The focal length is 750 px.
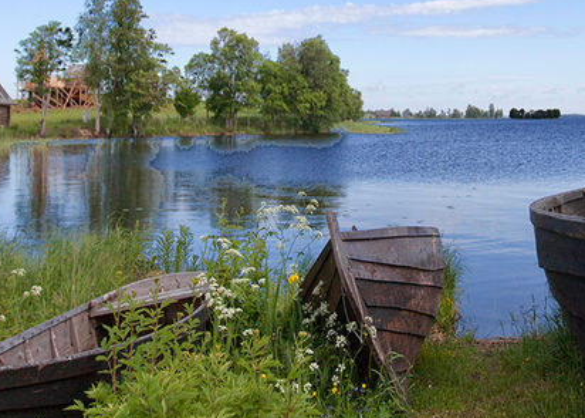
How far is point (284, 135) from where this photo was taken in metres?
74.1

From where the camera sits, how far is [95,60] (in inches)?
2353

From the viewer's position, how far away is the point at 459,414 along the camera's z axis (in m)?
5.44

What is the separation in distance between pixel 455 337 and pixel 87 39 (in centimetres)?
5727

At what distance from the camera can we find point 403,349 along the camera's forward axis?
596cm

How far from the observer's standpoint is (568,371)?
613 centimetres

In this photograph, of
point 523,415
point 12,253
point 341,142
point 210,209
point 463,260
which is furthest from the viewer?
point 341,142

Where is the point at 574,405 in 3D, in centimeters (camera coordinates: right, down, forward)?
(206, 144, 521)

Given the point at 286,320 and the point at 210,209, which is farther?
the point at 210,209

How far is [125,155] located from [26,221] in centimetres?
2695

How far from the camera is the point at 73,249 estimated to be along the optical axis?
354 inches

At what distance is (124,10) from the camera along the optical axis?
200 feet

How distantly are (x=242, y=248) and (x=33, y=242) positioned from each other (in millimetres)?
5585

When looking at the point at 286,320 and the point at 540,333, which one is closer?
the point at 286,320

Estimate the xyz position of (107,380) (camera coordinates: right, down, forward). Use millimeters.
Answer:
(-988, 926, 4074)

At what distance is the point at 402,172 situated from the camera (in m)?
35.6

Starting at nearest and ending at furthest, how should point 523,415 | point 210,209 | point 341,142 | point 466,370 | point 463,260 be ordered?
point 523,415, point 466,370, point 463,260, point 210,209, point 341,142

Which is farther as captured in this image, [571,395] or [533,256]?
[533,256]

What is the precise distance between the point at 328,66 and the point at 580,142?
27.8 metres

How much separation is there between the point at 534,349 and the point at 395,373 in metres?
2.04

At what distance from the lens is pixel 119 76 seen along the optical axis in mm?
60332

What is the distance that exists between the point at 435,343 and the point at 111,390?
517 centimetres

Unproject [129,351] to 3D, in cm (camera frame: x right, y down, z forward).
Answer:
(-72, 65, 341)
